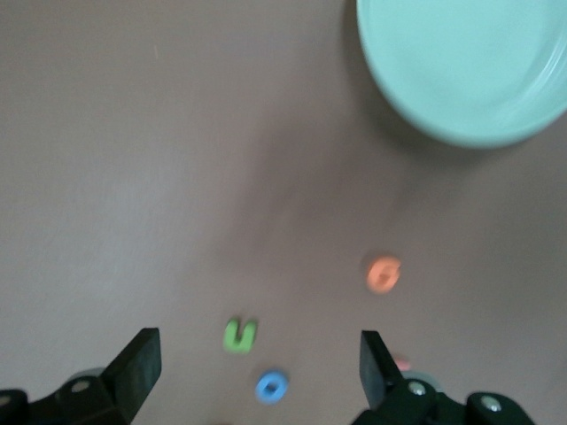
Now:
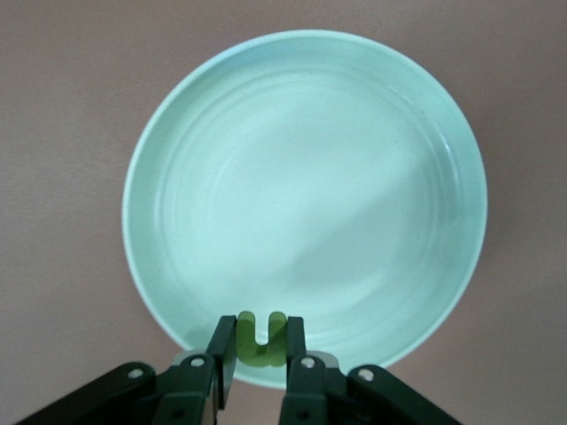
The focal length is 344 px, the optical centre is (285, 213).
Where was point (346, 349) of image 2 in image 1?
[541, 98]
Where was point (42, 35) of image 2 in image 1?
out of view
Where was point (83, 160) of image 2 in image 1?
[302, 33]
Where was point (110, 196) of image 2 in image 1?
[328, 53]
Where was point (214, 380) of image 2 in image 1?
on the gripper
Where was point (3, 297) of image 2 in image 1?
[278, 165]
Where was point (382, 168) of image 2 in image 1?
out of view
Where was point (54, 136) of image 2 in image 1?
[277, 23]
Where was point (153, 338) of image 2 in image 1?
[392, 157]
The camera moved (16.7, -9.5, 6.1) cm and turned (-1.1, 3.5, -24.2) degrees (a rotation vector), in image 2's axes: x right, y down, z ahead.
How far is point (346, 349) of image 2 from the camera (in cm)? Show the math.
Match in image 1: (541, 98)
Lens distortion: small
Without the rotation = (541, 98) rotated by (1.1, -3.5, 24.2) degrees = (535, 203)
Parallax in x = 535 - 346 = 189 px
Pixels from centre = 535 - 285 = 250 px
Depth = (focal length · move right - pixels from centre · move ahead) / parallax = (344 · 16.7 - 250 · 6.1) / 189 = (5744.8 - 1525) / 189 = 4219.8 / 189 = 22.3 cm
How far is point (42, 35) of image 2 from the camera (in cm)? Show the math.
Match in image 1: out of view, so can't triangulate
Depth ≈ 17.8 cm
